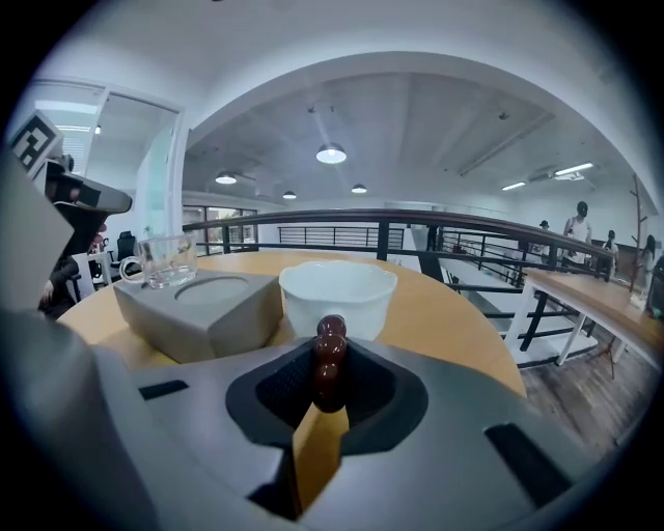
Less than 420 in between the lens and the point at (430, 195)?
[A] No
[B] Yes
[B]
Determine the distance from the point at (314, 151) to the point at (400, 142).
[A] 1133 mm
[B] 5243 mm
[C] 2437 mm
[C]
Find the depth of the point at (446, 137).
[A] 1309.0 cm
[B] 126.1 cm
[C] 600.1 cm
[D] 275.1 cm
[D]
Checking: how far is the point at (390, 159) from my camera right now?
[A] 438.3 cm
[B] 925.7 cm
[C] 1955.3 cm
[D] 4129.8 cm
[A]
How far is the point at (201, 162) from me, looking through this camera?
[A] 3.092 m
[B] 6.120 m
[A]
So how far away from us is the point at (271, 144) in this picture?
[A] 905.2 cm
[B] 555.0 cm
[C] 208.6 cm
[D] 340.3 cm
[D]
